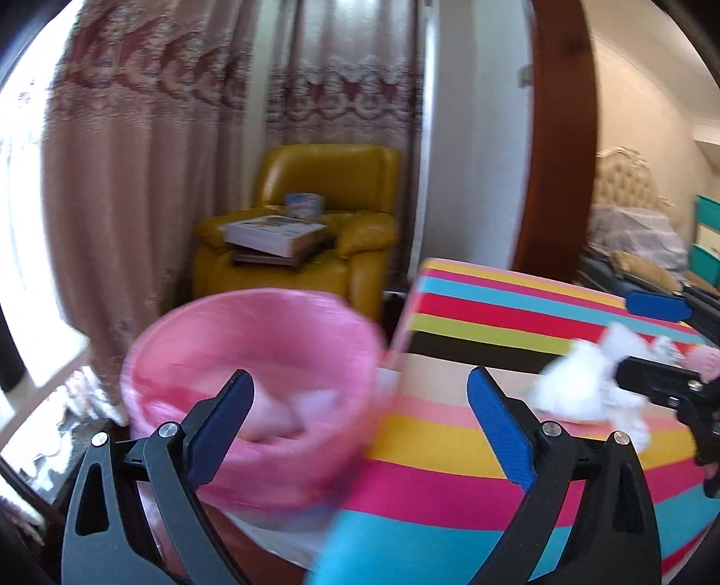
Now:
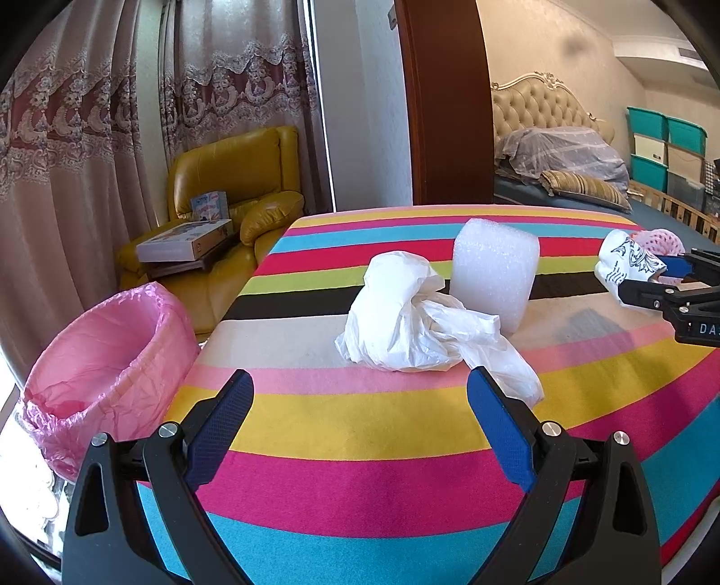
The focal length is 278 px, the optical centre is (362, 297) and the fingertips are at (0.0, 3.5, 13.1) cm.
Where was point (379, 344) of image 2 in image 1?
[572, 403]
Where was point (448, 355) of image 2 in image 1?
[607, 415]
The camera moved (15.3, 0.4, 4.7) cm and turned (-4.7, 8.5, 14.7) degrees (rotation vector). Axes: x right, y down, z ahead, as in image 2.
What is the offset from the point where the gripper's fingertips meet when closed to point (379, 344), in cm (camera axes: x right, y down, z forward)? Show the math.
In image 1: (572, 403)
Lens distortion: too large to triangulate
Estimated depth ≈ 14.3 cm
Right of the camera = (x - centre x) · depth / focal length = (379 - 362) · 14.3 / 278 = 0.9 cm
Down from the camera = (y - centre y) · depth / focal length = (344 - 297) · 14.3 / 278 = 2.4 cm
From the fingertips = (right, down, depth) - fingertips = (0.9, 2.4, 14.3) - (0.0, 3.5, 13.1) = (0.9, -1.1, 1.2) cm
Between the fingers? maybe
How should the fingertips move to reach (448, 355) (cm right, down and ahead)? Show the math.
In image 1: (607, 415)
Lens distortion: too large to triangulate
Estimated depth ≈ 13.7 cm
Right of the camera ≈ 4.5 cm
Down from the camera ≈ 3.0 cm
From the fingertips = (right, down, depth) - fingertips = (4.5, 3.0, 13.7) - (0.0, 3.5, 13.1) = (4.5, -0.5, 0.6) cm
Between the fingers? maybe
